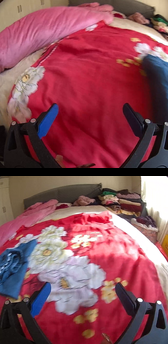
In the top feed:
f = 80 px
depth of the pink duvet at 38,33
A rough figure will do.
24 centimeters
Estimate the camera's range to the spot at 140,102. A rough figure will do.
13 centimeters
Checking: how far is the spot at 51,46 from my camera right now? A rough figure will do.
25 centimeters
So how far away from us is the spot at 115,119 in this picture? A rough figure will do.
12 centimeters
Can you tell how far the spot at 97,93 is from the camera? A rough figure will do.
15 centimeters
